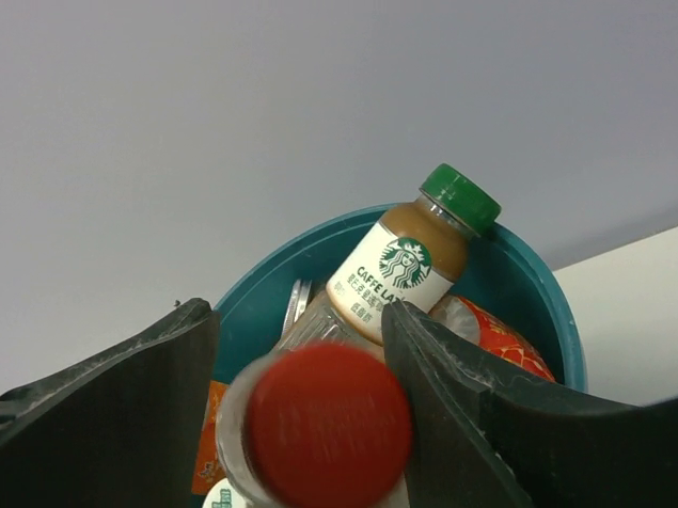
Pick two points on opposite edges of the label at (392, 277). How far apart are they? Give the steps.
Physical size ≈ 5.3 cm
Opposite edges: (352, 323), (422, 244)
Size in pixels = √((422 - 352)² + (323 - 244)²) = 106 px
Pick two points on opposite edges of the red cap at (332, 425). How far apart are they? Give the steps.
Physical size ≈ 3.5 cm
Opposite edges: (246, 425), (410, 425)
Size in pixels = 410 - 246 = 164 px
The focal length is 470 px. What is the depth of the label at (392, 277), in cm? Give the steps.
Depth = focal length × physical size / size in pixels = 470 × 5.3 / 106 = 23.5 cm
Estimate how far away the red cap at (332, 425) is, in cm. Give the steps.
Depth = focal length × physical size / size in pixels = 470 × 3.5 / 164 = 10.0 cm
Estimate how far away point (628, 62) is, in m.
0.379
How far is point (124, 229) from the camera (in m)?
0.510
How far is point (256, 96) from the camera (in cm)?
40.6
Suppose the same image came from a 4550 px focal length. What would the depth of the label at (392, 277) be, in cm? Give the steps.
Depth = focal length × physical size / size in pixels = 4550 × 5.3 / 106 = 227.5 cm
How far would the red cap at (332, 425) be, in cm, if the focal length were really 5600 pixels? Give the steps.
Depth = focal length × physical size / size in pixels = 5600 × 3.5 / 164 = 119.5 cm
